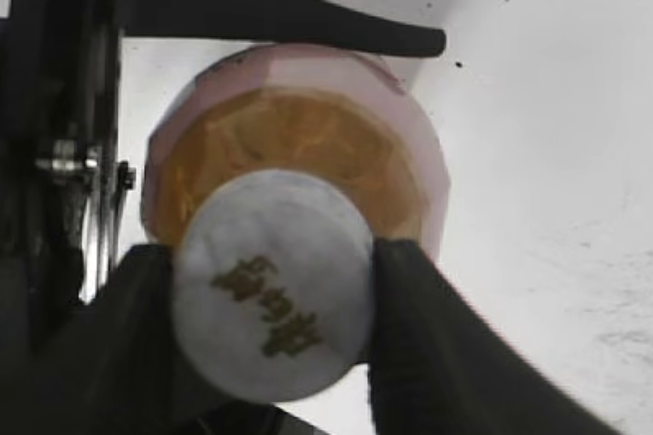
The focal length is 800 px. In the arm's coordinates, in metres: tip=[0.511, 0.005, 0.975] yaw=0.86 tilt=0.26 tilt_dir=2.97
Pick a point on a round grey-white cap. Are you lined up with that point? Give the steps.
Round grey-white cap: pixel (274, 286)
Going straight down, the gripper lands at: (275, 304)
Error right in the picture ≈ 0.002 m
Error up in the picture ≈ 0.008 m
Picture right, in the arm's axes = (cos(yaw), sin(yaw)) = (cos(0.86), sin(0.86)) = (0.652, 0.758)
Picture up, in the arm's axes = (-sin(yaw), cos(yaw)) = (-0.758, 0.652)
Move = error right × picture right + error up × picture up = 0.002 × (0.652, 0.758) + 0.008 × (-0.758, 0.652) = (-0.005, 0.007) m
New position = tip + move = (0.511, 0.005) + (-0.005, 0.007) = (0.506, 0.012) m
Distance to move = √((-0.005)² + 0.007²) = 0.009 m
Lined up (within 0.02 m)? 0.009 < 0.02, so yes
